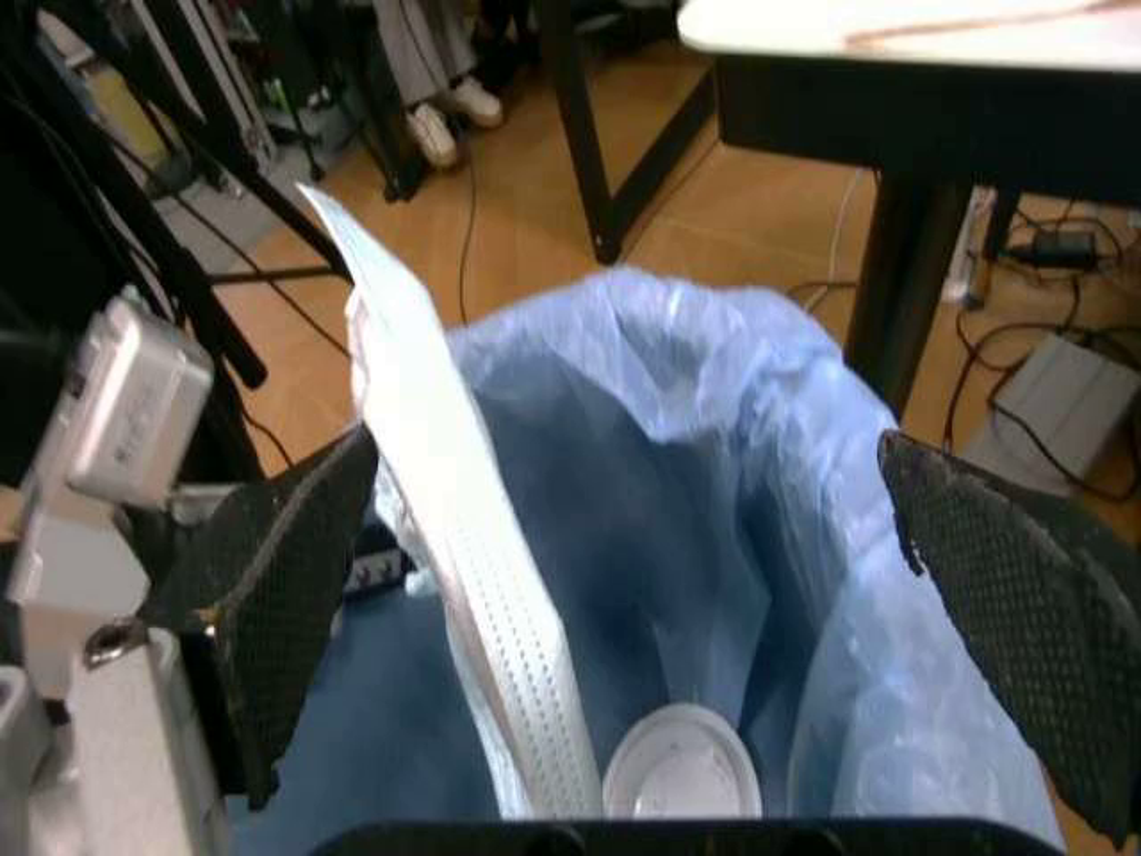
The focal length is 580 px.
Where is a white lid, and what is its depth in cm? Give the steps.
Pixel: (687, 771)
Endpoints: (610, 761), (751, 761)
Apparent span = 751 - 610 = 141 px
True span ≈ 7.7 cm
Distance from the camera = focal length · true span / apparent span = 580 · 7.7 / 141 = 31.7 cm
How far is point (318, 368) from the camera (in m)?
1.617
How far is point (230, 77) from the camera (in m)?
2.185
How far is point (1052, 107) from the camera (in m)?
0.190
